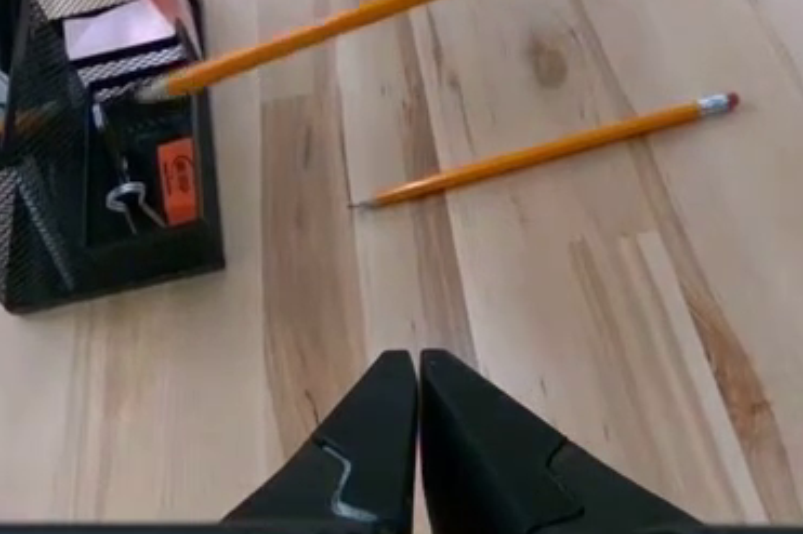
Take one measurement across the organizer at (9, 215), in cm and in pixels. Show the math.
True size ≈ 12.6 cm
Edges: (19, 9), (85, 296)
Size in pixels = √((85 − 19)² + (296 − 9)²) = 294 px
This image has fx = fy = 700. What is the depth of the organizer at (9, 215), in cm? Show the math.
Distance from the camera = focal length × true size / size in pixels = 700 × 12.6 / 294 = 30.0 cm
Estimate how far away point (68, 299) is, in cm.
32.7
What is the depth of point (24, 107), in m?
0.277
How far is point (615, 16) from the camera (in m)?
0.377
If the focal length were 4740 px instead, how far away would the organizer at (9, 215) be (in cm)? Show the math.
Distance from the camera = focal length × true size / size in pixels = 4740 × 12.6 / 294 = 203.1 cm
